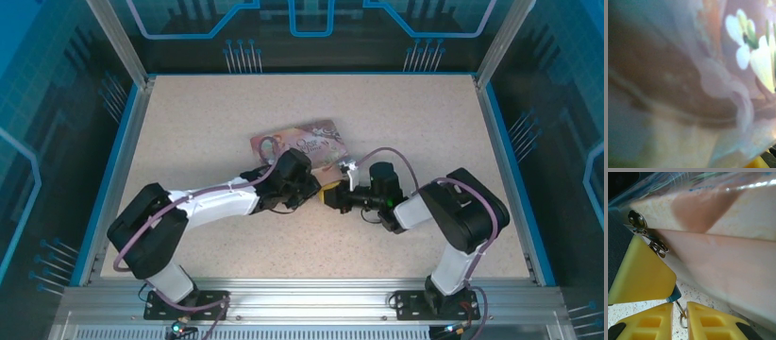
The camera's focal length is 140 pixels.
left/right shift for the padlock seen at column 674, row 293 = left 0.3 centimeters
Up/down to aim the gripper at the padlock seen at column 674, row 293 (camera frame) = up
